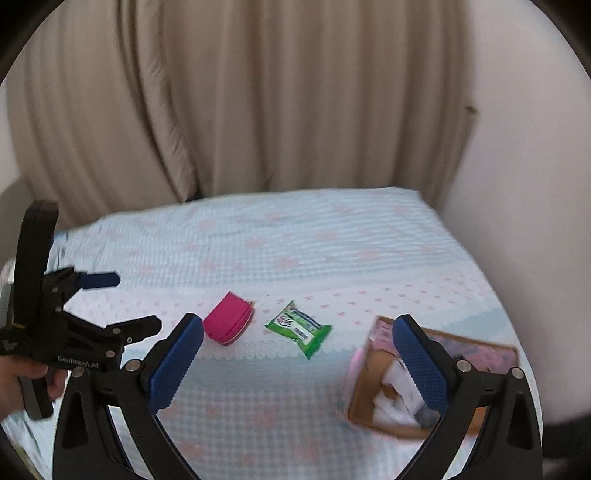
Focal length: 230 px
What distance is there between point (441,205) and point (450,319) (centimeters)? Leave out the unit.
57.6
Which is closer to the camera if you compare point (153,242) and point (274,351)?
point (274,351)
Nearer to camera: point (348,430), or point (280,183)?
point (348,430)
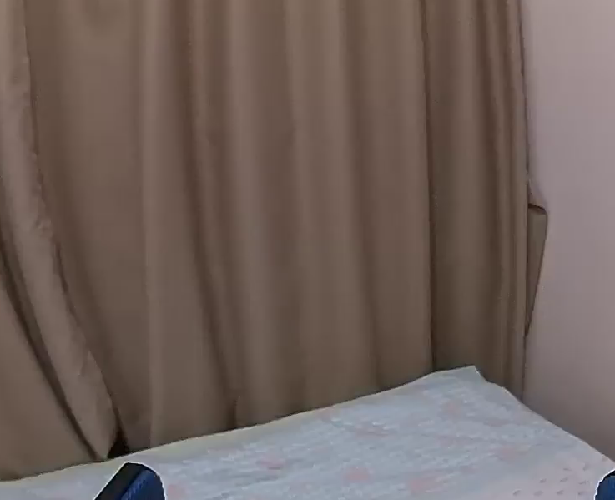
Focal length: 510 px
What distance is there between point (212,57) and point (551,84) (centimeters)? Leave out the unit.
69.2
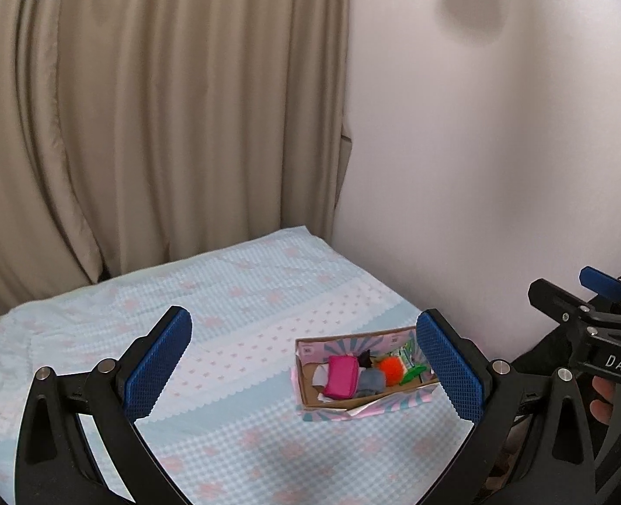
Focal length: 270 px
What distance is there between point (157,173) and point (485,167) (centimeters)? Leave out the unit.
101.6
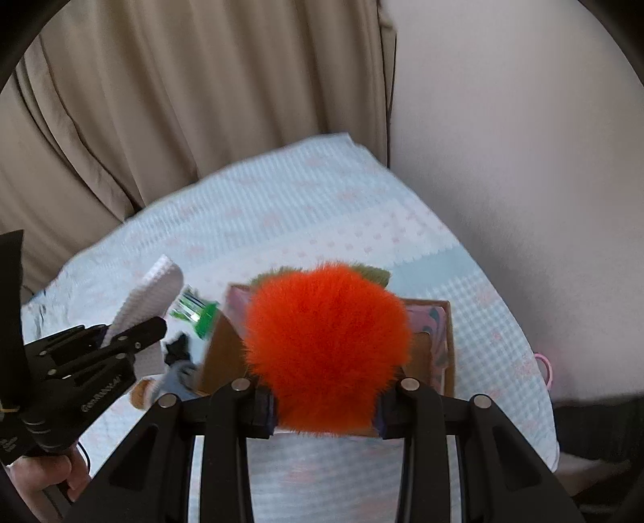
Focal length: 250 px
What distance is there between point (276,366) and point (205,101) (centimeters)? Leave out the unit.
80.6
